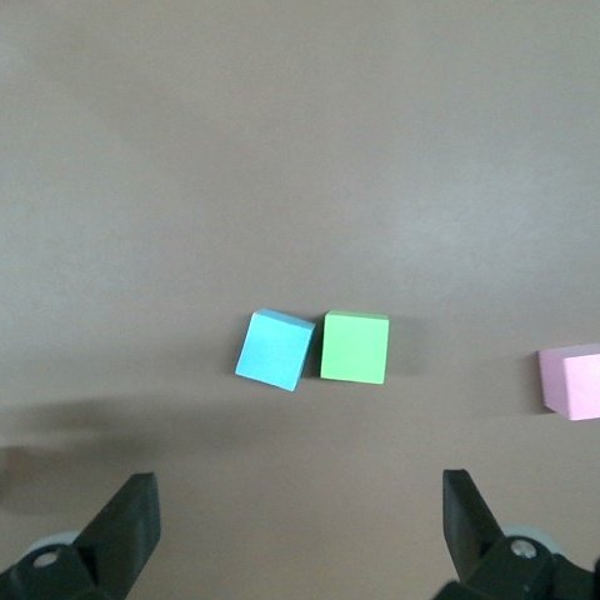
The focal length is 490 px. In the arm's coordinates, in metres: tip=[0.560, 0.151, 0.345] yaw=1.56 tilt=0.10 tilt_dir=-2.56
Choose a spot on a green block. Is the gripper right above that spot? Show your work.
Green block: at (354, 336)
Going straight down, the gripper lands at: (337, 355)
Offset right in the picture ≈ 0.017 m
Offset up in the picture ≈ 0.017 m
Picture right, in the arm's axes = (cos(yaw), sin(yaw)) = (cos(1.56), sin(1.56)) = (0.011, 1.000)
Picture up, in the arm's axes = (-sin(yaw), cos(yaw)) = (-1.000, 0.011)
Move = offset right * picture right + offset up * picture up = 0.017 * (0.011, 1.000) + 0.017 * (-1.000, 0.011) = (-0.017, 0.017) m
Goal = tip + move = (0.560, 0.151) + (-0.017, 0.017) = (0.543, 0.168) m
Length of the move = sqrt((-0.017)^2 + 0.017^2) = 0.024 m
Lined up (within 0.02 m)? 0.024 >= 0.02, so no
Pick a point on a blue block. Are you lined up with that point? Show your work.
Blue block: at (276, 340)
Going straight down, the gripper lands at: (337, 355)
Offset right in the picture ≈ -0.056 m
Offset up in the picture ≈ 0.014 m
Picture right, in the arm's axes = (cos(yaw), sin(yaw)) = (cos(1.56), sin(1.56)) = (0.011, 1.000)
Picture up, in the arm's axes = (-sin(yaw), cos(yaw)) = (-1.000, 0.011)
Move = offset right * picture right + offset up * picture up = -0.056 * (0.011, 1.000) + 0.014 * (-1.000, 0.011) = (-0.015, -0.056) m
Goal = tip + move = (0.560, 0.151) + (-0.015, -0.056) = (0.545, 0.095) m
Length of the move = sqrt((-0.015)^2 + (-0.056)^2) = 0.058 m
Lined up (within 0.02 m)? 0.058 >= 0.02, so no
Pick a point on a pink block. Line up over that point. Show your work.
Pink block: at (588, 380)
Going straight down, the gripper lands at: (337, 355)
Offset right in the picture ≈ 0.234 m
Offset up in the picture ≈ -0.027 m
Picture right, in the arm's axes = (cos(yaw), sin(yaw)) = (cos(1.56), sin(1.56)) = (0.011, 1.000)
Picture up, in the arm's axes = (-sin(yaw), cos(yaw)) = (-1.000, 0.011)
Move = offset right * picture right + offset up * picture up = 0.234 * (0.011, 1.000) + (-0.027) * (-1.000, 0.011) = (0.030, 0.234) m
Goal = tip + move = (0.560, 0.151) + (0.030, 0.234) = (0.590, 0.385) m
Length of the move = sqrt(0.030^2 + 0.234^2) = 0.236 m
Lined up before moving (within 0.02 m)? 0.236 >= 0.02, so no
